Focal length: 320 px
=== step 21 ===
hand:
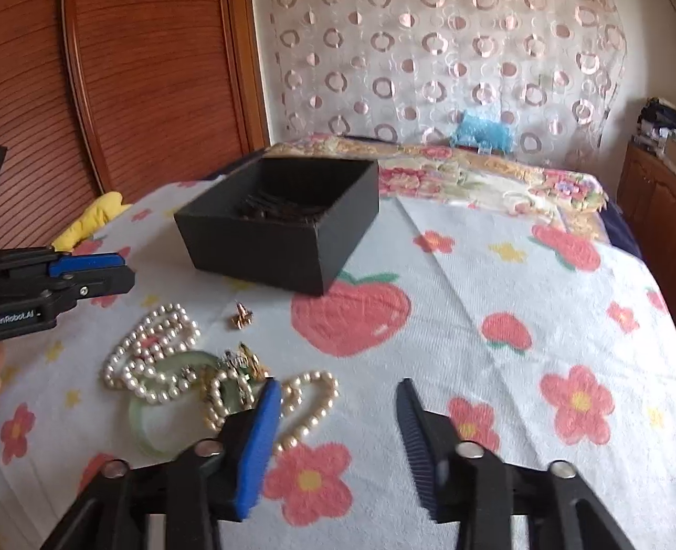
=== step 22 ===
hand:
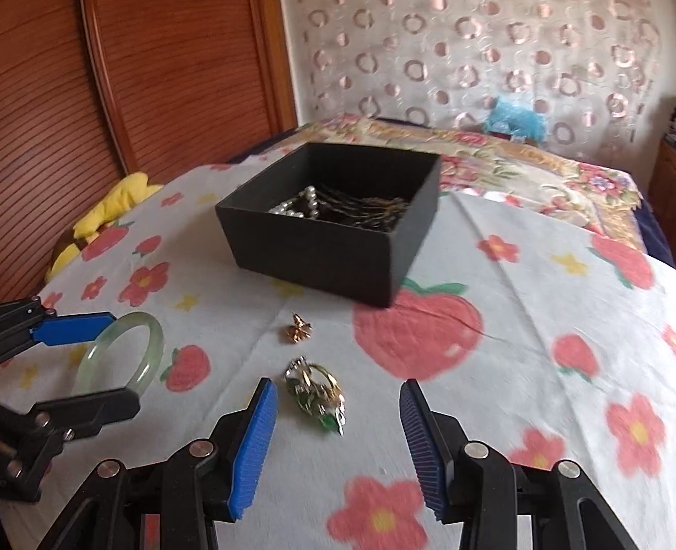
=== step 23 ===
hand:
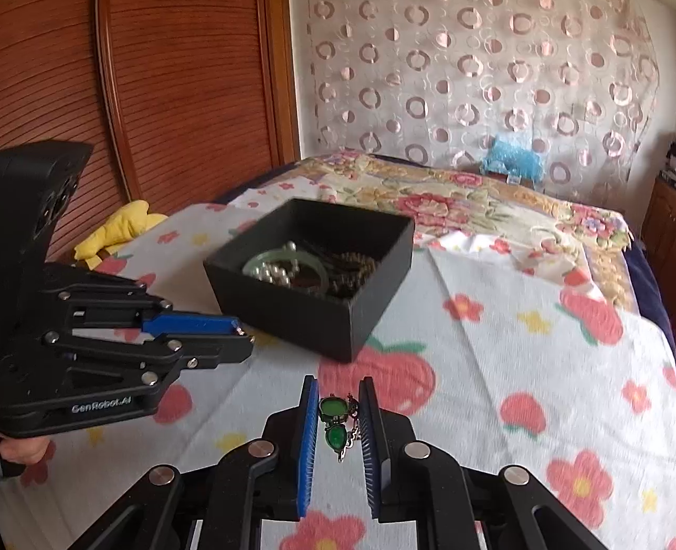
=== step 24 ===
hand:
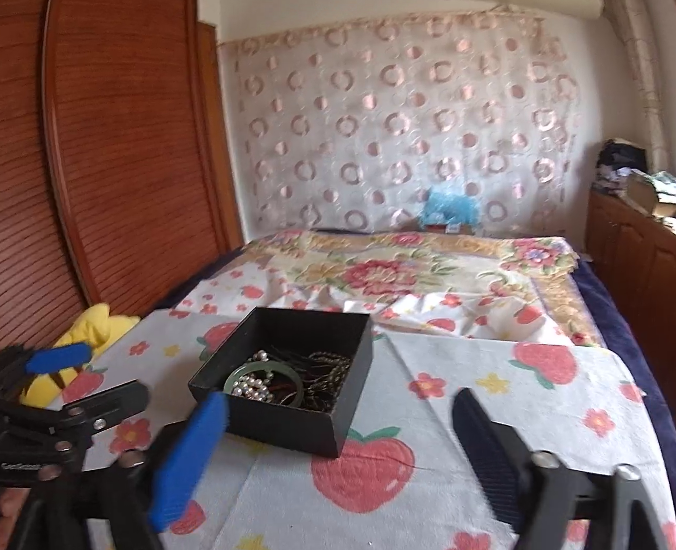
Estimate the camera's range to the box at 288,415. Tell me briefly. That's 21.0 centimeters.
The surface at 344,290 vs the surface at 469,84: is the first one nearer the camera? Yes
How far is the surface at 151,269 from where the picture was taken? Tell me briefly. 101.1 centimeters, roughly.
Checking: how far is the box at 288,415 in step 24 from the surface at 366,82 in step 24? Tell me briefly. It comes to 206.3 centimeters.
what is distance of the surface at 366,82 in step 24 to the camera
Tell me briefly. Roughly 178.0 centimeters.
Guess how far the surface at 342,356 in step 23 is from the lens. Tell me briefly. 21.5 centimeters from the camera.
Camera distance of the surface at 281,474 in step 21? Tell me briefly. Roughly 12.8 centimeters from the viewpoint.
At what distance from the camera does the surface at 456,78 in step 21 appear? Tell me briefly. 160.6 centimeters or so.
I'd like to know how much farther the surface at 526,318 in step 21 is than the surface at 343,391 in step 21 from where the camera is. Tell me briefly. The surface at 526,318 in step 21 is farther by 2.7 centimeters.
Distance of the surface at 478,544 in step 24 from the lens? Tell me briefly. Roughly 13.8 centimeters from the viewpoint.
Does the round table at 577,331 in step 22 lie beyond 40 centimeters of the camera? No
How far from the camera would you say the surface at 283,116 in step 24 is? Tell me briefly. Roughly 201.0 centimeters.
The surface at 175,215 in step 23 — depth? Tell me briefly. About 46.9 centimeters from the camera.
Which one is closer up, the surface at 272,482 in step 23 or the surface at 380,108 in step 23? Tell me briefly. The nearer one is the surface at 272,482 in step 23.
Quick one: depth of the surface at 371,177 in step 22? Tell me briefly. Close to 27.6 centimeters.
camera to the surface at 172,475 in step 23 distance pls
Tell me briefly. 6.1 centimeters.
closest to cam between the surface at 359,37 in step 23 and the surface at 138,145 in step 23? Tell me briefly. The surface at 138,145 in step 23 is nearer.
